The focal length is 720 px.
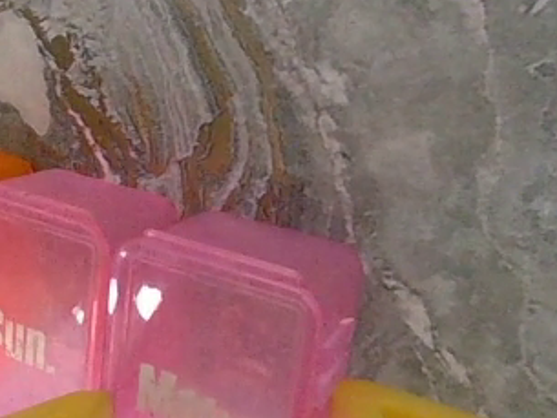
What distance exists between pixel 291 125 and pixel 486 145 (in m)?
0.026

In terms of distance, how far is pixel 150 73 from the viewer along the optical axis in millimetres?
108

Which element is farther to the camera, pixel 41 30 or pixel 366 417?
pixel 41 30

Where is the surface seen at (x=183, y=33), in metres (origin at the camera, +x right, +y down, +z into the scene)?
(-0.014, -0.026, 0.104)

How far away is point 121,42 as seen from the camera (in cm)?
10.8

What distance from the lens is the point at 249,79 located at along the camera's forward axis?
0.102m

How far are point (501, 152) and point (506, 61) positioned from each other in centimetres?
1.1

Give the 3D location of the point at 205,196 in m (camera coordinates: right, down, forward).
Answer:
(-0.011, -0.002, 0.109)

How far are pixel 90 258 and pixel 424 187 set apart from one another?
0.044 meters

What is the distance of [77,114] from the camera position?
11.4 centimetres

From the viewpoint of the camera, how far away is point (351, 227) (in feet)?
0.332

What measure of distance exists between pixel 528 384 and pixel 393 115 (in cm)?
3.9

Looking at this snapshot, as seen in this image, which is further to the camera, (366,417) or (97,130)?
(97,130)

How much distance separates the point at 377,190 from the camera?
9.9cm

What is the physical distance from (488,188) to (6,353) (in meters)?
0.068

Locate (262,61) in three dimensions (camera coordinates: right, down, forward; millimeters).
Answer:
(-2, -21, 101)

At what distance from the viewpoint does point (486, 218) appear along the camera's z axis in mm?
94

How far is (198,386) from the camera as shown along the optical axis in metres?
0.087

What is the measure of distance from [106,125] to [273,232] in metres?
0.034

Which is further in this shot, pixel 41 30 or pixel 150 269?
pixel 41 30

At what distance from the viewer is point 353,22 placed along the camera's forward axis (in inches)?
3.73
